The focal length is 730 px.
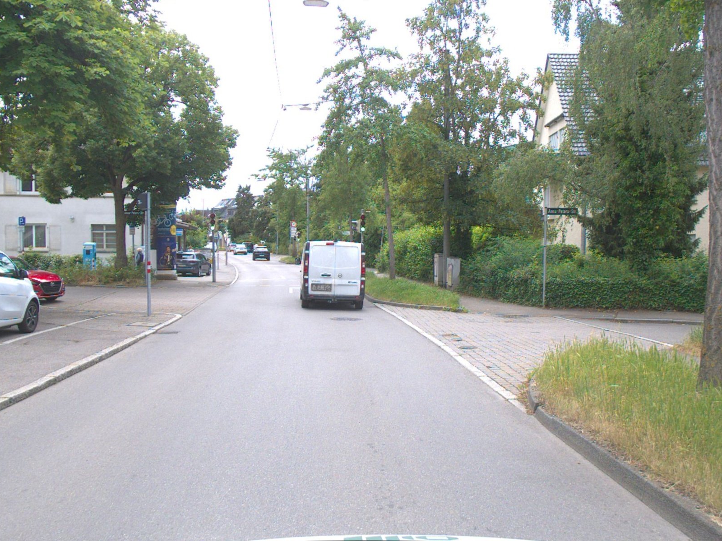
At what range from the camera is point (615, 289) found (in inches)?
845

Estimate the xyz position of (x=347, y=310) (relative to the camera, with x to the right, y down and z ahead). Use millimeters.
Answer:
(-391, 1078, 20650)

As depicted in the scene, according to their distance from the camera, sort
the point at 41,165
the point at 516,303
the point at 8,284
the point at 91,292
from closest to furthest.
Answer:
the point at 8,284 < the point at 516,303 < the point at 91,292 < the point at 41,165

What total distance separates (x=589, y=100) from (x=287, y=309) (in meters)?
10.9

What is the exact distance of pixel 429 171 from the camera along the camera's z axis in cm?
3095

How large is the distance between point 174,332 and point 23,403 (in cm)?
681

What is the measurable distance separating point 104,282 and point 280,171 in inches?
1953

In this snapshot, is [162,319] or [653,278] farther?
[653,278]

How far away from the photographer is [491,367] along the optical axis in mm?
10360

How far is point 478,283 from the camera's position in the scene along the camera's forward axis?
93.6 ft

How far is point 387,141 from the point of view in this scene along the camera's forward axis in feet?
86.6

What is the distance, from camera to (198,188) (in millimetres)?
33068

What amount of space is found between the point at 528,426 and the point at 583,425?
709 millimetres

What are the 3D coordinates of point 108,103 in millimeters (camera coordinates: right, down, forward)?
(-6923, -4369, 19975)

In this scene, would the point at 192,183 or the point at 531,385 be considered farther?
the point at 192,183

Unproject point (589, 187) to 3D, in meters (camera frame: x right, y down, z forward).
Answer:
(6.78, -2.35, 21.59)

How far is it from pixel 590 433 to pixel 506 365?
4.58 m

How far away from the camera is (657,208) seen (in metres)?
20.5

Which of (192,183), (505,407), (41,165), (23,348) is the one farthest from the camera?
(192,183)

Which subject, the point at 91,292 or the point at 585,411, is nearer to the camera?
the point at 585,411

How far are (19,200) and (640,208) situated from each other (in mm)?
34823

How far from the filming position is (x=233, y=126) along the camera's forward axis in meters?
32.6

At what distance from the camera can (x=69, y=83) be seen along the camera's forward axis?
16132mm
